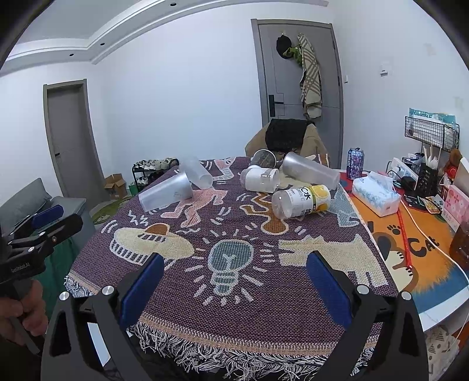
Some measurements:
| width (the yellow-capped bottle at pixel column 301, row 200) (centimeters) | 6.1 |
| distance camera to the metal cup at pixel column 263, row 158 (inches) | 23.7 |
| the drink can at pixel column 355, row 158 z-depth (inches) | 20.4 |
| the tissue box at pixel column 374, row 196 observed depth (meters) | 0.365 |
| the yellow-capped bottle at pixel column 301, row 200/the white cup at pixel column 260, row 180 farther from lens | white cup |
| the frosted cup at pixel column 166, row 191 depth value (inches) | 19.2 |
